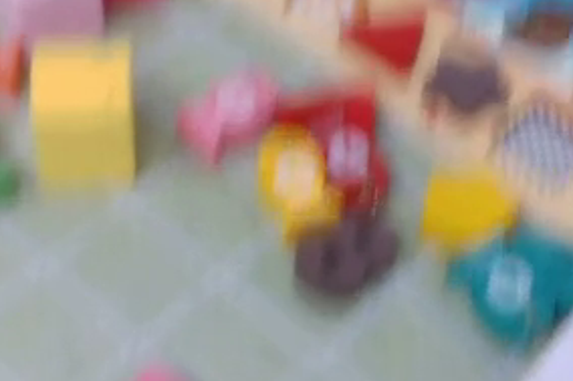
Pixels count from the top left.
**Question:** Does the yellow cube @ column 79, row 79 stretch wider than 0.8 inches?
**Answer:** yes

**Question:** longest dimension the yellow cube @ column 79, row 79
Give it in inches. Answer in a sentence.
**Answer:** The longest measurement of the yellow cube @ column 79, row 79 is around 2.1 inches.

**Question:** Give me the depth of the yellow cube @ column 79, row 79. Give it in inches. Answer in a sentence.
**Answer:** From the viewpoint of this photo, the yellow cube @ column 79, row 79 is 17.0 inches away.

